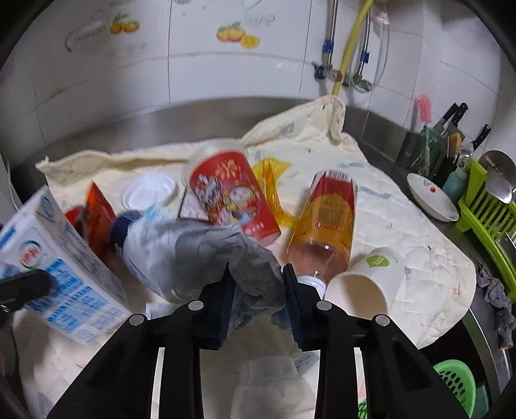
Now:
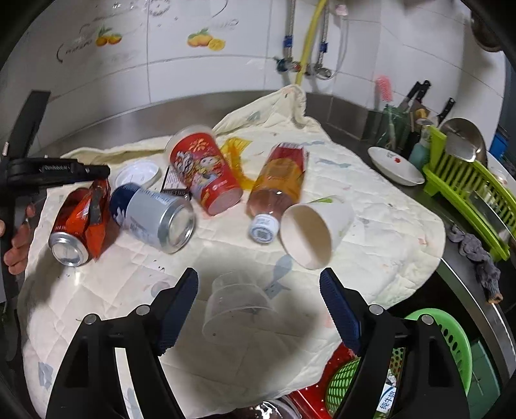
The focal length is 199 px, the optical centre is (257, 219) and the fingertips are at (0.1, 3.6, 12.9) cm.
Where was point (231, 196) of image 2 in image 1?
[267, 240]
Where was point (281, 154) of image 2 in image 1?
[329, 189]
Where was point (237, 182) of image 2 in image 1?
[275, 224]
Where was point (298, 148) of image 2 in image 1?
[347, 180]
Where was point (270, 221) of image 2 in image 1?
[316, 286]
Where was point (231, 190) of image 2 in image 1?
[269, 236]
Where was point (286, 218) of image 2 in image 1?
[335, 282]
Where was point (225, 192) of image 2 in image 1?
[261, 239]
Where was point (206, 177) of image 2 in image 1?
[237, 217]
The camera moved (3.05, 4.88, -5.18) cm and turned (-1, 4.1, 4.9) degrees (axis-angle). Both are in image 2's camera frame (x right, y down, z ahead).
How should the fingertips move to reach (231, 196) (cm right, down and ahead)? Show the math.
In image 1: (267, 240)
Lens distortion: small
With the camera's turn undone = (267, 240) rotated by (1, -4.1, -4.9) degrees = (254, 236)
Shift in y = 236 − 196 = 40 px
Pixels from centre = 236 − 219 = 17 px
Depth = (focal length × move down − pixels from centre × move ahead) / shift = (199 × 4.88 − 17 × (-5.18)) / 40 = (971.12 − (-88.06)) / 40 = 1059.18 / 40 = 26.5 cm
Right of the camera = (x − centre x) × depth / focal length = (231 − 257) × 26.5 / 199 = -3.5 cm
Down from the camera = (y − centre y) × depth / focal length = (196 − 219) × 26.5 / 199 = -3.1 cm
Offset = (right, down, depth) − fingertips = (-3.5, -3.1, 26.5) − (0.1, 3.6, 12.9) = (-3.6, -6.7, 13.6) cm
Between the fingers? no
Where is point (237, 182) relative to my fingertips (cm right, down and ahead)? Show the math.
In image 1: (275, 224)
Lens distortion: small
With the camera's turn undone = (275, 224) rotated by (1, -4.1, -4.9) degrees = (261, 220)
Shift in y = 220 − 182 = 38 px
Pixels from centre = 220 − 219 = 1 px
Depth = (focal length × move down − pixels from centre × move ahead) / shift = (199 × 4.88 − 1 × (-5.18)) / 38 = (971.12 − (-5.18)) / 38 = 976.3 / 38 = 25.7 cm
Right of the camera = (x − centre x) × depth / focal length = (237 − 257) × 25.7 / 199 = -2.6 cm
Down from the camera = (y − centre y) × depth / focal length = (182 − 219) × 25.7 / 199 = -4.8 cm
Offset = (right, down, depth) − fingertips = (-2.6, -4.8, 25.7) − (0.1, 3.6, 12.9) = (-2.7, -8.4, 12.8) cm
Between the fingers? no
